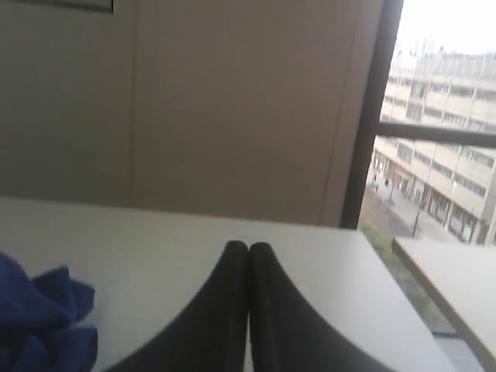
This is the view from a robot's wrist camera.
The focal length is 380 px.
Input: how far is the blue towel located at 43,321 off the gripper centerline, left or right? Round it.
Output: Best guess: 19 cm to the left.
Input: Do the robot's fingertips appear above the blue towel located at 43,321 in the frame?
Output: Yes.
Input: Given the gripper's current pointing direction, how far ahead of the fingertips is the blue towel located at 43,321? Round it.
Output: Looks like 19 cm.
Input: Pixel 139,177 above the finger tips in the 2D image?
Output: Yes.
